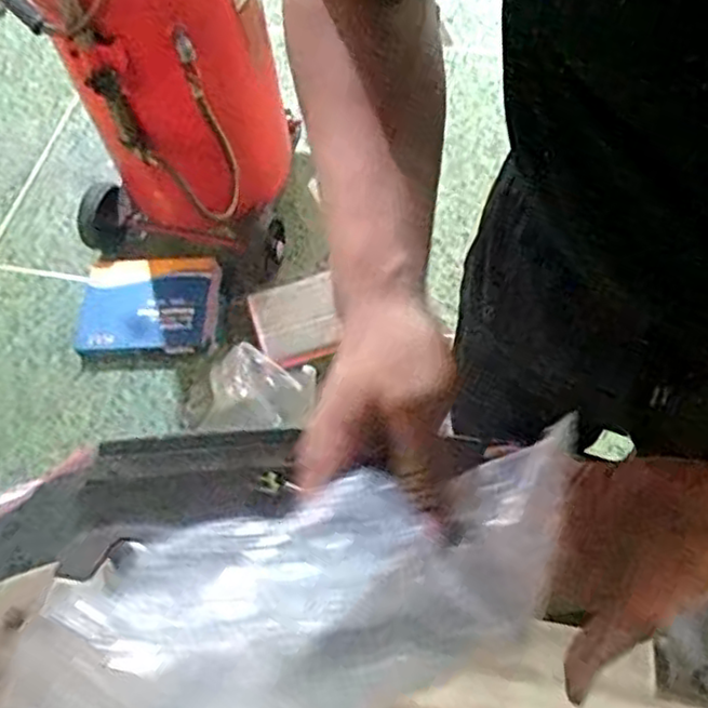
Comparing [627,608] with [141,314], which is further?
[141,314]

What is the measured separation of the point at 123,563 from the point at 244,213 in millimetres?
994

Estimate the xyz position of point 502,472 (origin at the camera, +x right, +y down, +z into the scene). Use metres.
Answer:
(0.070, 0.056, 0.354)

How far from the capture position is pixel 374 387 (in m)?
0.341

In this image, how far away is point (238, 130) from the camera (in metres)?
1.364

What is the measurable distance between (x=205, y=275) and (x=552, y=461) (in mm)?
1289

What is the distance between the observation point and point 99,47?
110.7cm

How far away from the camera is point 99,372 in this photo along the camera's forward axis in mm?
1534

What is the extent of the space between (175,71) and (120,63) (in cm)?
9.5

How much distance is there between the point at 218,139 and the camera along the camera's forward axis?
1.337m

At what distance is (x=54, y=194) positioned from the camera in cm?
173.2

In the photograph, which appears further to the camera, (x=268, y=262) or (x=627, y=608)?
(x=268, y=262)

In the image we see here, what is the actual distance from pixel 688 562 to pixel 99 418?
4.185 feet

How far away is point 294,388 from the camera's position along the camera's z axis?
4.709 ft

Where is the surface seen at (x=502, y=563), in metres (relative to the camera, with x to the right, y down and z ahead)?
(0.069, 0.097, 0.351)

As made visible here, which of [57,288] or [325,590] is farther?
[57,288]

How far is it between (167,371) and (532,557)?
48.30 inches

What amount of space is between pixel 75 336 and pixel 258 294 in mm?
372

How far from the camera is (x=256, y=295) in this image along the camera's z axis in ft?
5.085

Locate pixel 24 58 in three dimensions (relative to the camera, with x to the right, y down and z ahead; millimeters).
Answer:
(-897, -806, 2033)

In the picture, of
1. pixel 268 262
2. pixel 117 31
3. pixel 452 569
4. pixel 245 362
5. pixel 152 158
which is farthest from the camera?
pixel 268 262

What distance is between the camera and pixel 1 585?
0.666m

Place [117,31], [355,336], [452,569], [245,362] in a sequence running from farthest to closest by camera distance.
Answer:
[245,362] → [117,31] → [355,336] → [452,569]
